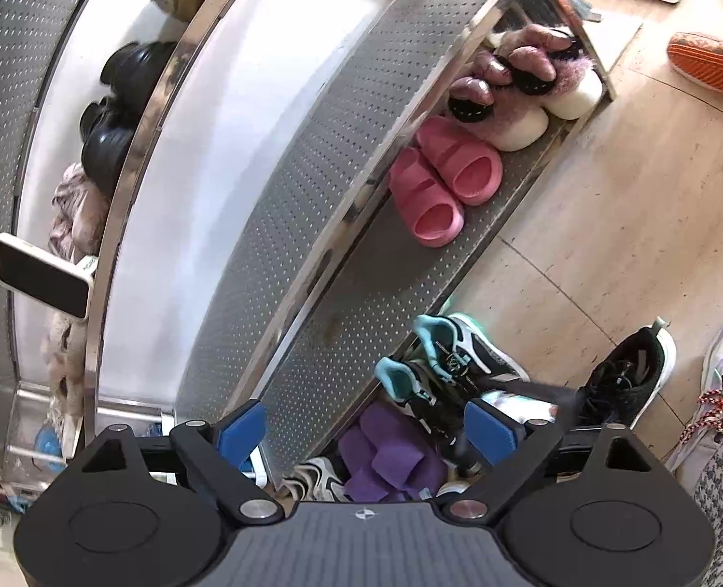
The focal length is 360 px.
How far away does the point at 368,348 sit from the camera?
70.0cm

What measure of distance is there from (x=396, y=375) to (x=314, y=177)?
1.131 ft

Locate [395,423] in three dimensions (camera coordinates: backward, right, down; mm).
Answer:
(-631, 63, 240)

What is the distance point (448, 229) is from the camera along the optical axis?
1.890 ft

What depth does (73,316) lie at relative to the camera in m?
0.33

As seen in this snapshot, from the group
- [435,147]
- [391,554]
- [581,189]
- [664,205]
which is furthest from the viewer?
[435,147]

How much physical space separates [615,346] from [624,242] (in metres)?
0.15

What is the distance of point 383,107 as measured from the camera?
1.341ft

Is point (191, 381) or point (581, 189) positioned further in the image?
point (191, 381)

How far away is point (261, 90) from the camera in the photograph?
1.787ft

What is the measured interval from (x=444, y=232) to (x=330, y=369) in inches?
15.40

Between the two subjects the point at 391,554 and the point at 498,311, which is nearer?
the point at 391,554

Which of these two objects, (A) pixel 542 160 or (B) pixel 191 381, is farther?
(B) pixel 191 381

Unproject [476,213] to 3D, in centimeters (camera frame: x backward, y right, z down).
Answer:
(-57.0, 19.2, -13.6)

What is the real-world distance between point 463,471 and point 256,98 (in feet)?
2.35

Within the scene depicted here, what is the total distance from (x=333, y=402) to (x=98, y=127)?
2.186ft

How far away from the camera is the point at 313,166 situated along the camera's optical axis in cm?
51.3

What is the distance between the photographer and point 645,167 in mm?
395

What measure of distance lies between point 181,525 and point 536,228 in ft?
1.98

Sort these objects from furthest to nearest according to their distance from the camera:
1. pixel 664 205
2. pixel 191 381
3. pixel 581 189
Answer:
pixel 191 381, pixel 581 189, pixel 664 205

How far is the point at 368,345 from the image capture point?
70.1cm

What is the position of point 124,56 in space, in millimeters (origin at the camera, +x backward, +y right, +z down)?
(-262, -260, -265)

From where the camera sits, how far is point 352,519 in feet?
0.17
